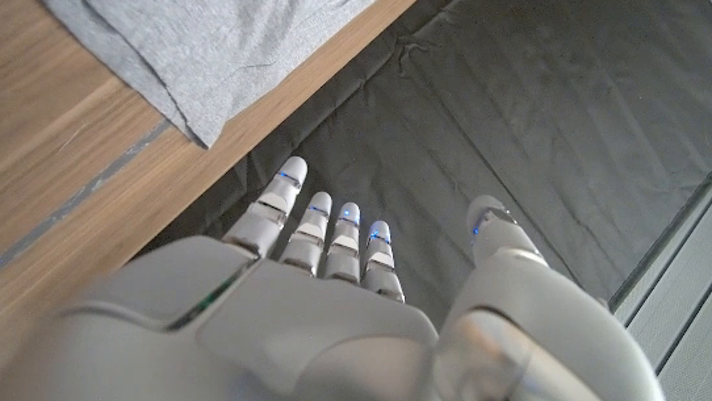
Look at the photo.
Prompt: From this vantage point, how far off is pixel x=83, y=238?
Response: 35.0 cm

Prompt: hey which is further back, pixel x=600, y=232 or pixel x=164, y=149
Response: pixel x=600, y=232

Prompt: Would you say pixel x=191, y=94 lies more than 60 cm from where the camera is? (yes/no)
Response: no

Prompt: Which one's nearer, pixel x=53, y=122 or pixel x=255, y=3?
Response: pixel x=53, y=122

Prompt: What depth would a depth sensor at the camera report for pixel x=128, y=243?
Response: 46.5 cm

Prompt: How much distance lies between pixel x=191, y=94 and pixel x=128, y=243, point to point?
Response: 31.7 cm

